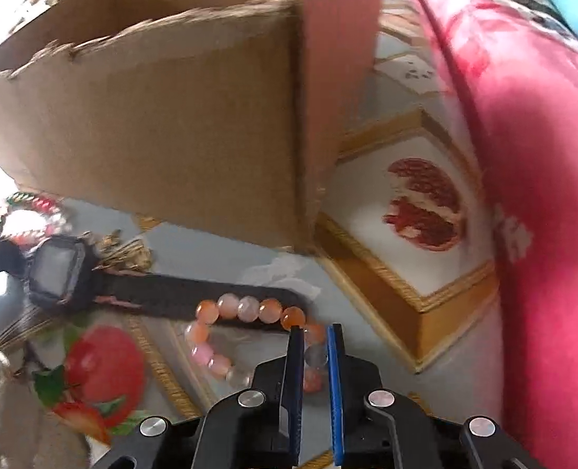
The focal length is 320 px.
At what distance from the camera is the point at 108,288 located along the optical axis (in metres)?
0.154

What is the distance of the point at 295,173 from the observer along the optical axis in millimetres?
118

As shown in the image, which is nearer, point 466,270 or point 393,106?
point 466,270

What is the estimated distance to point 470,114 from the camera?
241 millimetres

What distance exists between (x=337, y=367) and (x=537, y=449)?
0.124 metres

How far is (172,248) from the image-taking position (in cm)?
16.6

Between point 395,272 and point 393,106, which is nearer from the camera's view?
point 395,272

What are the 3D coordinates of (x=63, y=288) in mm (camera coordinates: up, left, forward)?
(-27, 125, 144)

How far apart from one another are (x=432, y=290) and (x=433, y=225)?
4.0 centimetres

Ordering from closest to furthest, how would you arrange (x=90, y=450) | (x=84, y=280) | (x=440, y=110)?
1. (x=90, y=450)
2. (x=84, y=280)
3. (x=440, y=110)

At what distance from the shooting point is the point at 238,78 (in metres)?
0.090

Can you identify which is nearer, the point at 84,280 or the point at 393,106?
the point at 84,280

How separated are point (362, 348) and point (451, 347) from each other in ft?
0.139

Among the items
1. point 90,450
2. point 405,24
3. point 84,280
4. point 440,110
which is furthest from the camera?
point 405,24

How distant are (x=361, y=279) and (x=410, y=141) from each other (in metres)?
0.116

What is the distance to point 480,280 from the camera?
0.145 m

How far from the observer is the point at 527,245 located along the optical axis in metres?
0.161

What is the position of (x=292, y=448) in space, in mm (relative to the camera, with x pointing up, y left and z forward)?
(-49, 0, 63)

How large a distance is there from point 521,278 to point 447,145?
10.7 centimetres

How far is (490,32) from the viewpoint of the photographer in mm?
284

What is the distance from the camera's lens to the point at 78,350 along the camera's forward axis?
136 millimetres

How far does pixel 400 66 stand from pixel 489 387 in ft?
0.913

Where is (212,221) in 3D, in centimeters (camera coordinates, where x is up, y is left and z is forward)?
(0.7, 3.8, 15.9)
